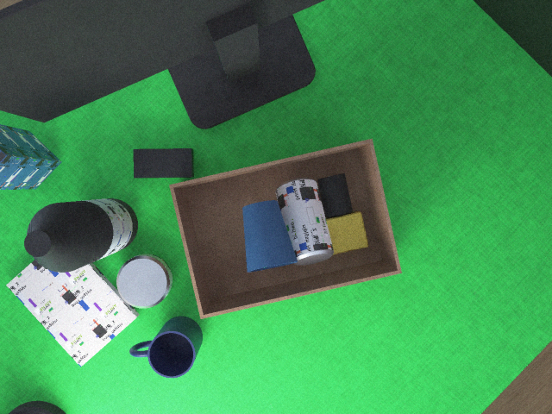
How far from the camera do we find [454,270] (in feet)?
3.224

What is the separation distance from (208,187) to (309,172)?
0.167 metres

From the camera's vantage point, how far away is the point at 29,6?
0.469 meters

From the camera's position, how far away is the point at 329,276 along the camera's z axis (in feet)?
3.079

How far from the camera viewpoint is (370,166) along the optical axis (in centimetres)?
88.8

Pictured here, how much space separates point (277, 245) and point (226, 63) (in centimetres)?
26.2

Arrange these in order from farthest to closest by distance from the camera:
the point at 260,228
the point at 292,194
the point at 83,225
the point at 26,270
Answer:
the point at 26,270 > the point at 292,194 > the point at 260,228 > the point at 83,225

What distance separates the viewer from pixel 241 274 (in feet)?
3.200

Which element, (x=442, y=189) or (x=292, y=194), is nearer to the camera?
(x=292, y=194)

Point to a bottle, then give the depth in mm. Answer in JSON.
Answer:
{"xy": [79, 233], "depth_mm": 716}

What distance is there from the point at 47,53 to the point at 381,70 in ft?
1.841

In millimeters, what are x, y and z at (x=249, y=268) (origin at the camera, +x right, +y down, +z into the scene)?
(-37, 87, 839)

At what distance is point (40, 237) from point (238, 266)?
0.378 meters

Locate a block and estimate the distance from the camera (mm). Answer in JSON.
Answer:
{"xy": [163, 163], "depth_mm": 947}

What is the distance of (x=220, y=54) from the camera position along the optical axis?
2.486 ft

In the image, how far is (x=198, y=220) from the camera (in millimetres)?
971

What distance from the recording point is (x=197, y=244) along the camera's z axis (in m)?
0.968

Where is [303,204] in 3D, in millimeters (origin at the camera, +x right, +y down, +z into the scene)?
(41, -3, 882)

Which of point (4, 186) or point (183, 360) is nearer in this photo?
point (4, 186)
